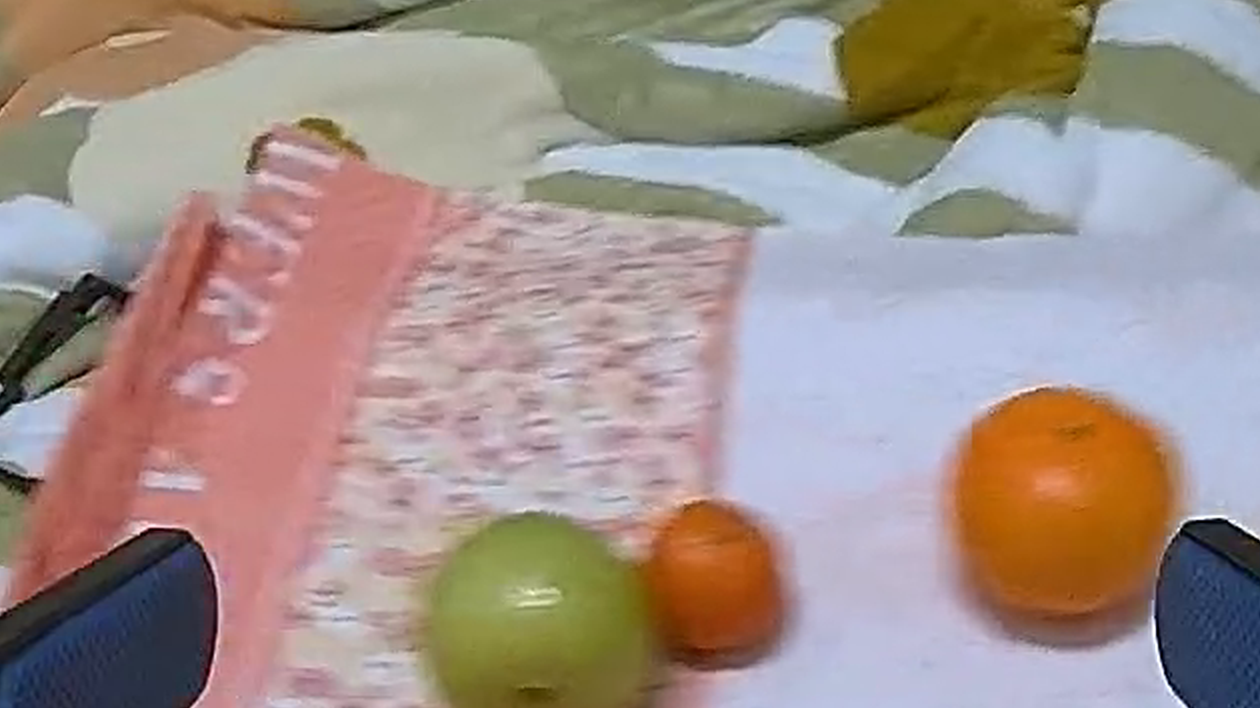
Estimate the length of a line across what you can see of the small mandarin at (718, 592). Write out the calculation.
Physical size ≈ 4.2 cm
Endpoints: (694, 500), (738, 664)
Size in the image = √((738 - 694)² + (664 - 500)²) = 170 px
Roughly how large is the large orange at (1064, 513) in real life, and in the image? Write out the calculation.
Physical size ≈ 6.0 cm
Endpoints: (1064, 387), (1064, 631)
Size in the image = 631 - 387 = 244 px
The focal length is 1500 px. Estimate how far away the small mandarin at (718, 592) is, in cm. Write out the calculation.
Depth = focal length · physical size / size in the image = 1500 · 4.2 / 170 = 37.1 cm
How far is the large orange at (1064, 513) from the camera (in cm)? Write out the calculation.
Depth = focal length · physical size / size in the image = 1500 · 6.0 / 244 = 36.9 cm
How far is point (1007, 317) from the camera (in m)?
0.44
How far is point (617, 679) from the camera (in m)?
0.33
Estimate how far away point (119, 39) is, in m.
0.92
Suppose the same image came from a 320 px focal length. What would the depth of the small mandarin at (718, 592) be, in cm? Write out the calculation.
Depth = focal length · physical size / size in the image = 320 · 4.2 / 170 = 7.9 cm
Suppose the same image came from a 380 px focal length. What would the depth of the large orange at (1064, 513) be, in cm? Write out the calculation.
Depth = focal length · physical size / size in the image = 380 · 6.0 / 244 = 9.3 cm
